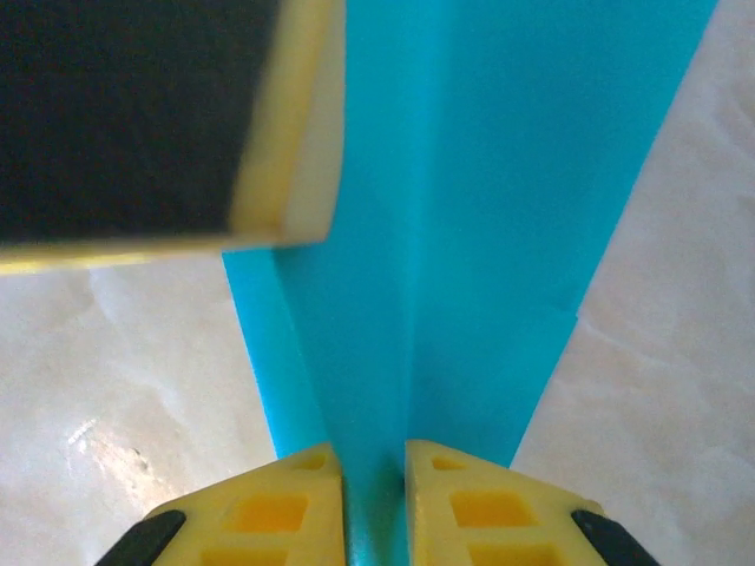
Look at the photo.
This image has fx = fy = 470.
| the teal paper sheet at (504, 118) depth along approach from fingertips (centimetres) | 4.4 |
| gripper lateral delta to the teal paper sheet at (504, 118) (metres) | 0.029 right |
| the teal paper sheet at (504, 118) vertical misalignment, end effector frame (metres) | 0.061 up |
